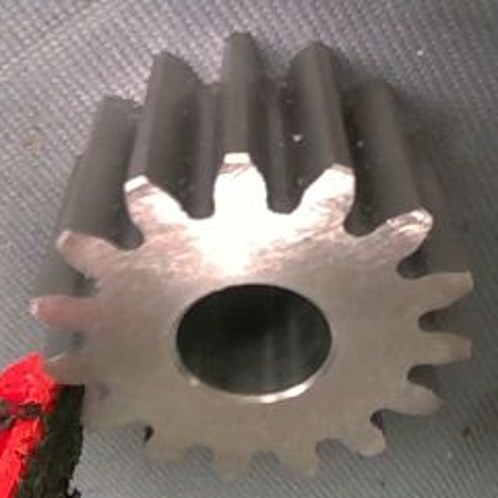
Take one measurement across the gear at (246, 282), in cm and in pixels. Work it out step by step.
Real span ≈ 4.6 cm
Edges: (173, 57), (308, 474)
Span in pixels = √((308 − 173)² + (474 − 57)²) = 438 px
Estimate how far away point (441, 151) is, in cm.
9.1
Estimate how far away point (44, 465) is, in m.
0.081
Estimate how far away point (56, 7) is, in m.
0.082
